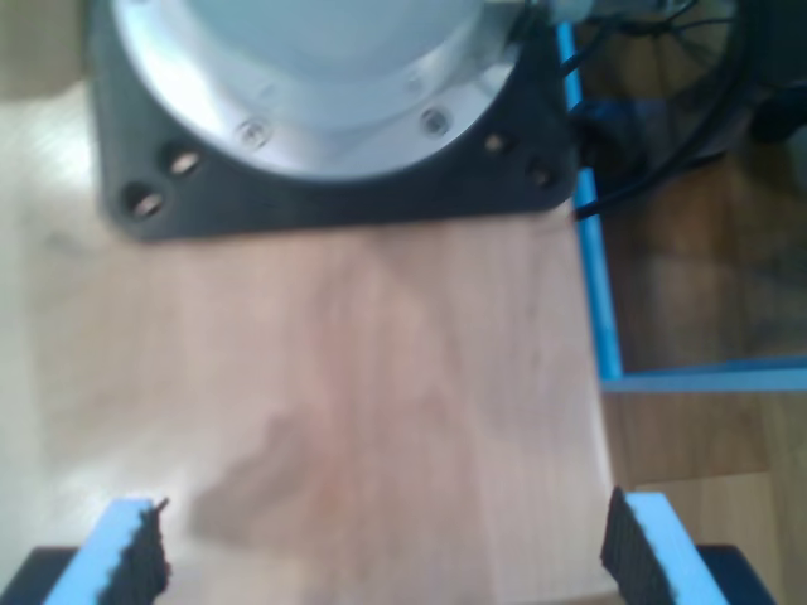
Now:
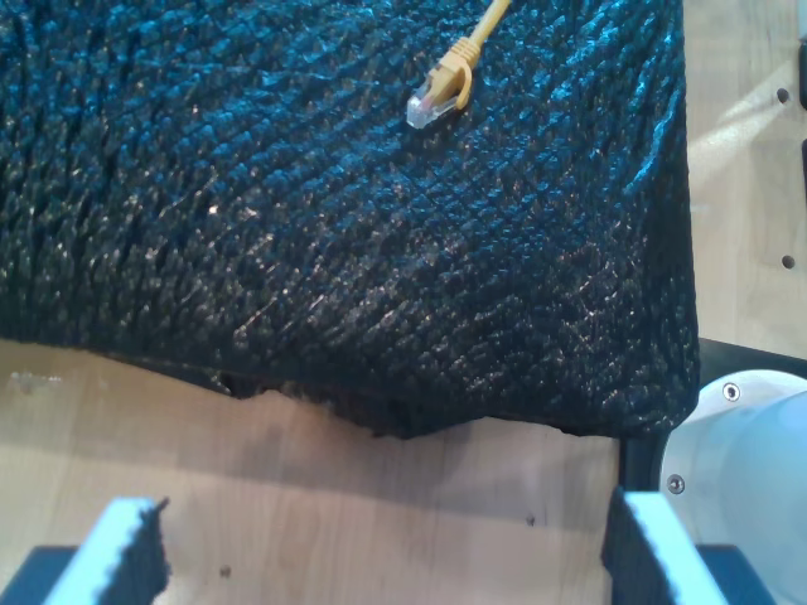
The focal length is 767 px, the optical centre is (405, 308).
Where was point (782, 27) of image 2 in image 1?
out of view
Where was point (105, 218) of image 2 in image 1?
out of view
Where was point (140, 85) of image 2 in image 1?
out of view
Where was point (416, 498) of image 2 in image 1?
out of view
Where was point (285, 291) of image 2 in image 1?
out of view
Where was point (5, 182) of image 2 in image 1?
out of view
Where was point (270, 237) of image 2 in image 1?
out of view
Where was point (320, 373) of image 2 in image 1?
out of view
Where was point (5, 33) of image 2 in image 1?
out of view
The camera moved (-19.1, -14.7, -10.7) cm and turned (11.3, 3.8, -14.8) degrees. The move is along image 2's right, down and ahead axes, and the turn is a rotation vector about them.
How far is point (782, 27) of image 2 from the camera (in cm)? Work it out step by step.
Same point in image 1: out of view, so can't triangulate
Depth by eye ≈ 45.7 cm
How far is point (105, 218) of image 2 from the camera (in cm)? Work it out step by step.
Same point in image 1: out of view, so can't triangulate
Depth by eye ≈ 24.0 cm
